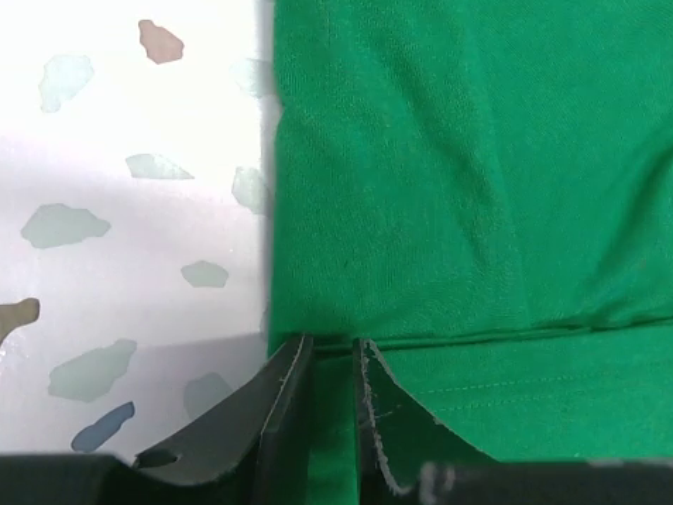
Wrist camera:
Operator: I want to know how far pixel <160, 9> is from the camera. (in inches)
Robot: Depth: 5.1 inches.
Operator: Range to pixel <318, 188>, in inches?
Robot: About 5.7 inches.
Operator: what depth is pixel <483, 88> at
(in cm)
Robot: Roughly 16.3 centimetres from the viewpoint.
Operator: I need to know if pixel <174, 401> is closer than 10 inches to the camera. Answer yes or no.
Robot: Yes
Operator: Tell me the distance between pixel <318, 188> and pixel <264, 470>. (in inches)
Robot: That's roughly 3.4 inches.
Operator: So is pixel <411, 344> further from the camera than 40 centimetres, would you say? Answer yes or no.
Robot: No
